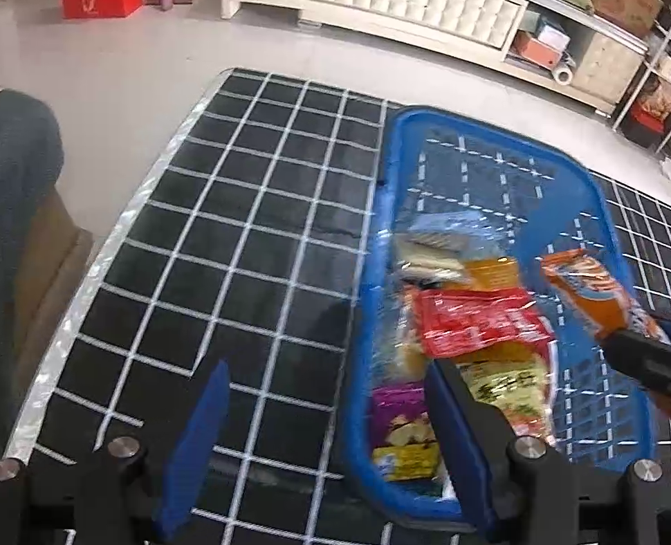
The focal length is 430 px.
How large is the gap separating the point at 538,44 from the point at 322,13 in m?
0.866

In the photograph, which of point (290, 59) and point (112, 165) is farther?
point (290, 59)

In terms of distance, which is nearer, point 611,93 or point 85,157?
point 85,157

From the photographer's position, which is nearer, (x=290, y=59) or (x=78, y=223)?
(x=78, y=223)

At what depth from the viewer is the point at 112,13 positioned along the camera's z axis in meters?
1.373

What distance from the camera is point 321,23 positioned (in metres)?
1.518

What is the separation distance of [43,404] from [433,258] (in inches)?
12.15

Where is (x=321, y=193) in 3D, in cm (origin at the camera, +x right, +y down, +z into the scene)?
(-1.3, -7.6, 40.3)

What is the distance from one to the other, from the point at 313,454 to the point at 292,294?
5.01 inches

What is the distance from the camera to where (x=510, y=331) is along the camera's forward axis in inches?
10.67

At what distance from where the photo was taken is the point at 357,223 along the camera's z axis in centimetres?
39.1

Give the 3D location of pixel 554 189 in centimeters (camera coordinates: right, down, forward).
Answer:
(18.1, -6.6, 31.3)

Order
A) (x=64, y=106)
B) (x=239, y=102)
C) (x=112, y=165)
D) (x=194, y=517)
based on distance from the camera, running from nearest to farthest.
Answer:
(x=194, y=517) < (x=239, y=102) < (x=112, y=165) < (x=64, y=106)

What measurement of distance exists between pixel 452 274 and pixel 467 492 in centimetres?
22.5

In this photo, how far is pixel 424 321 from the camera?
27.9 cm

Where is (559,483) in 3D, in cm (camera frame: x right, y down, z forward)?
(4.2, 4.0, 6.4)

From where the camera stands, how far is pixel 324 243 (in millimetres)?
372

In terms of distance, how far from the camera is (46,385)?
0.256m

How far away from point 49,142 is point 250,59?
979mm

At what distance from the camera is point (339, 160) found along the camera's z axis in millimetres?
434

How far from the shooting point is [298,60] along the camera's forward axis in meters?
1.341

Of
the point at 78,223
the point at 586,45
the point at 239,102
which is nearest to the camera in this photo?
the point at 239,102

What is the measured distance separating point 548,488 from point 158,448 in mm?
75
